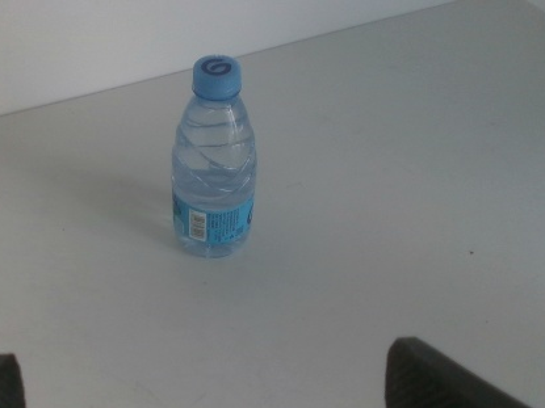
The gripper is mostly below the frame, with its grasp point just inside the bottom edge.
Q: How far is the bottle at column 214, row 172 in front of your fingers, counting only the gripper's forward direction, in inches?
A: 11.9 in
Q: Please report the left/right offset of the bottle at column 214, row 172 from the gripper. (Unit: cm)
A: right 1.3 cm
